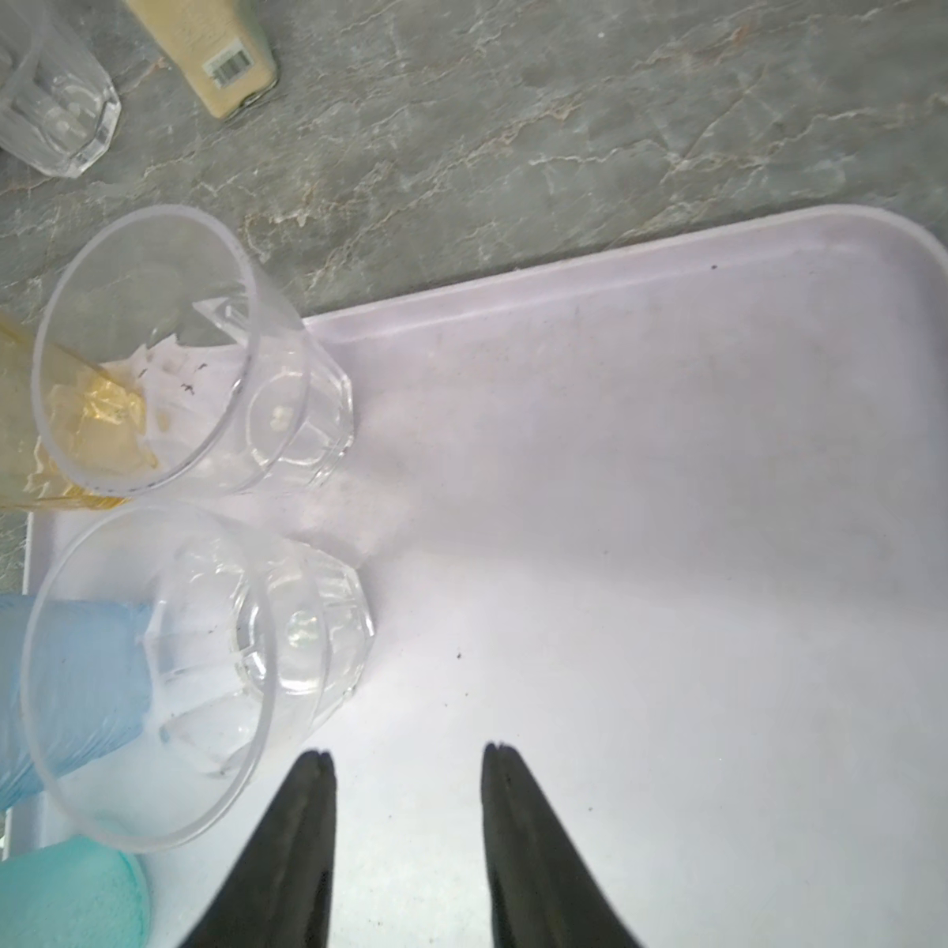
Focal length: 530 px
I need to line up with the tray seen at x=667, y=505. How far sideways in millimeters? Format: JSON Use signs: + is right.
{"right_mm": 95}

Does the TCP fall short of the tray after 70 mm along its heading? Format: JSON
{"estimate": true}

